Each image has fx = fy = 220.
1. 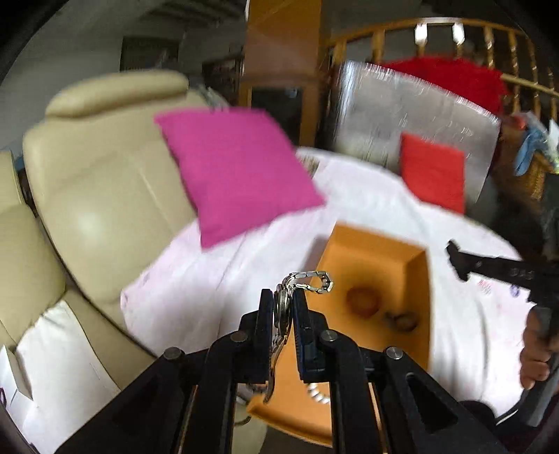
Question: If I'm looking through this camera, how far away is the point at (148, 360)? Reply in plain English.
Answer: From the viewpoint of this photo, the point at (148, 360) is 25.9 cm away.

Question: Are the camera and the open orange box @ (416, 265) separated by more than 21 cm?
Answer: Yep

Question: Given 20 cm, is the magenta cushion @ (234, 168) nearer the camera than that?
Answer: Nope

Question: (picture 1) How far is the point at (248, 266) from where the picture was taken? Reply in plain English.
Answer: Looking through the camera, the point at (248, 266) is about 40.6 cm away.

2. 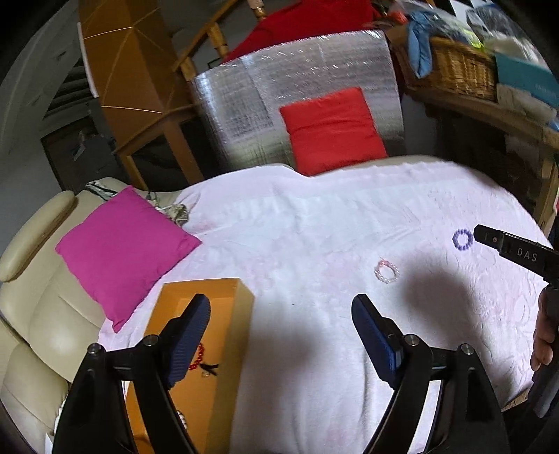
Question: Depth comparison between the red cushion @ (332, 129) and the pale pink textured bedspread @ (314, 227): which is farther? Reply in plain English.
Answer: Depth comparison of the red cushion @ (332, 129) and the pale pink textured bedspread @ (314, 227): the farther is the red cushion.

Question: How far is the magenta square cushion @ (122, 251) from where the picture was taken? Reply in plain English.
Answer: The distance between the lens and the magenta square cushion @ (122, 251) is 50.1 cm.

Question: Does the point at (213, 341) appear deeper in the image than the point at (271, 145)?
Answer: Nope

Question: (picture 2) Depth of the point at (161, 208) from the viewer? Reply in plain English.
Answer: From where the picture was taken, the point at (161, 208) is about 74.5 cm away.

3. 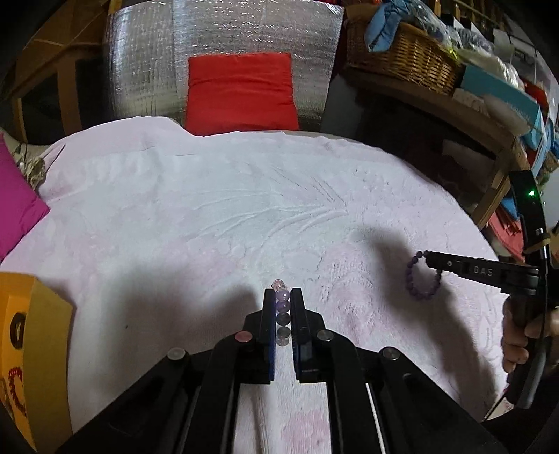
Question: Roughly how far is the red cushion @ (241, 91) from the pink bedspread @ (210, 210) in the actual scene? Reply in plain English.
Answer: distance from the red cushion @ (241, 91) to the pink bedspread @ (210, 210) is roughly 58.1 cm

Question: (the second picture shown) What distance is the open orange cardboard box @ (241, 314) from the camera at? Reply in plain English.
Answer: The range from the camera to the open orange cardboard box @ (241, 314) is 33.2 cm.

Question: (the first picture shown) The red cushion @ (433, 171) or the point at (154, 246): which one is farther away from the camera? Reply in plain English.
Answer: Of the red cushion @ (433, 171) and the point at (154, 246), the one farther from the camera is the red cushion @ (433, 171).

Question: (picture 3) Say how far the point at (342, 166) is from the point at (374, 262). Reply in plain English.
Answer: The actual distance between the point at (342, 166) and the point at (374, 262) is close to 26.0 cm.

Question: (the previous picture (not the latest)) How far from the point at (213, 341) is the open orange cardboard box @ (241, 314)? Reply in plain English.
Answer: The real-world distance between the open orange cardboard box @ (241, 314) and the point at (213, 341) is approximately 8.1 cm.

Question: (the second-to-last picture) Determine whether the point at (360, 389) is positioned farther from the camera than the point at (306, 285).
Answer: Nope

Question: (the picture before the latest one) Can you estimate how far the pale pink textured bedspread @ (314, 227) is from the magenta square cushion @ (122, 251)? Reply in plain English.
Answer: The 3D distance between the magenta square cushion @ (122, 251) and the pale pink textured bedspread @ (314, 227) comes to 54.1 cm.

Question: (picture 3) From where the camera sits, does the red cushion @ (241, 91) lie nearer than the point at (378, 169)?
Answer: Nope

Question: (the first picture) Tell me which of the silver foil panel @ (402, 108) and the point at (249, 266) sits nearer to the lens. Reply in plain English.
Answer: Of the silver foil panel @ (402, 108) and the point at (249, 266), the camera is closer to the point at (249, 266).

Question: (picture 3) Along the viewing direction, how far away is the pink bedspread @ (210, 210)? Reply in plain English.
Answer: The distance from the camera to the pink bedspread @ (210, 210) comes out to 27.2 cm.

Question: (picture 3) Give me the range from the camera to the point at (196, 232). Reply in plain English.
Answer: From the lens, the point at (196, 232) is about 24.1 cm away.

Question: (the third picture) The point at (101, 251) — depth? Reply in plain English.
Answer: As far as I can tell, the point at (101, 251) is 20.4 cm from the camera.

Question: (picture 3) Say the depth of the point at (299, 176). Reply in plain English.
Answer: The distance between the lens and the point at (299, 176) is 36.1 cm.

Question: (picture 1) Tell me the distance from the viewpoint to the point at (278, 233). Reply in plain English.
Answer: The z-distance from the camera to the point at (278, 233) is 49.4 cm.

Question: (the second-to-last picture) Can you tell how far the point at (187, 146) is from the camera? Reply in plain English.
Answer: Relative to the camera, the point at (187, 146) sits at a depth of 88.8 cm.

